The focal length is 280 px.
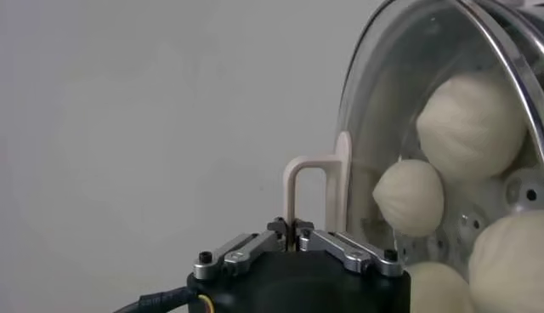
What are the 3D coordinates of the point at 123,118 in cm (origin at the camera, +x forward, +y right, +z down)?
(53.0, -28.9, -7.7)

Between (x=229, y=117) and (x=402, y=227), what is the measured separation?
1.189 ft

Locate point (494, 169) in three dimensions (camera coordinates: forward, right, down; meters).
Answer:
(0.191, 0.152, 0.007)

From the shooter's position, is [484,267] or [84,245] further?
[84,245]

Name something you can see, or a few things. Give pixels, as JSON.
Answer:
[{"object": "round glass lid", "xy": [382, 128]}]

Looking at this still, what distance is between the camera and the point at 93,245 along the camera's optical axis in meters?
0.569

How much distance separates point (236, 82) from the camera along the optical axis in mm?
516

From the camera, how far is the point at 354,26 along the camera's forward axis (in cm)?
50.3

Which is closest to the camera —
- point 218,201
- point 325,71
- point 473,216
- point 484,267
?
point 484,267

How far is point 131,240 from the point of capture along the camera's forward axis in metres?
0.567

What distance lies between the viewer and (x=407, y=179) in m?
0.261

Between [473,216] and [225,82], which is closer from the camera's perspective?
[473,216]

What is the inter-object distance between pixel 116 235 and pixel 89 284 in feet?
0.417

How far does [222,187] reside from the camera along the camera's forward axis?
54.8cm

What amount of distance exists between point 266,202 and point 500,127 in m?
0.423

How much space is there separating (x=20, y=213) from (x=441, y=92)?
0.746 metres

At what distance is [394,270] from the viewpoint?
0.151m

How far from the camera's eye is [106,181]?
0.549 metres
